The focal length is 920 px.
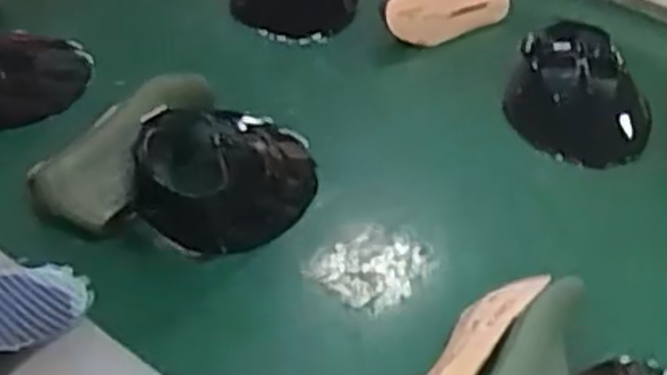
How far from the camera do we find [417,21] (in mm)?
1018

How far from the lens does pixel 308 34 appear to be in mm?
1028

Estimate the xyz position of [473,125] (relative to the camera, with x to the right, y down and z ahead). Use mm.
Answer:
(143, -64, 942)

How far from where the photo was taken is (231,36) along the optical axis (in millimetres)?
1030

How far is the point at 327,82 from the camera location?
986mm

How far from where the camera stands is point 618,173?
0.871 m

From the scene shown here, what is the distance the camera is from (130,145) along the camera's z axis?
724mm

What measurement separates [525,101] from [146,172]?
1.346ft

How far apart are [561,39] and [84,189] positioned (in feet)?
1.676

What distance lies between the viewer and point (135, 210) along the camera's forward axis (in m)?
0.729

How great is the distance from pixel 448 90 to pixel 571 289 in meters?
0.376

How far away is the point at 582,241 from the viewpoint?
821 mm

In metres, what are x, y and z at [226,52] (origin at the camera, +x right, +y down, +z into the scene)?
(-0.118, -0.151, 1.016)

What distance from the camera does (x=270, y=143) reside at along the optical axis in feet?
2.811

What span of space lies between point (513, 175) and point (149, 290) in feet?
1.196

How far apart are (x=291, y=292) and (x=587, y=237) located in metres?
0.280

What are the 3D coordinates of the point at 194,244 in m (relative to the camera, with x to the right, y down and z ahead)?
(-0.111, 0.045, 0.753)
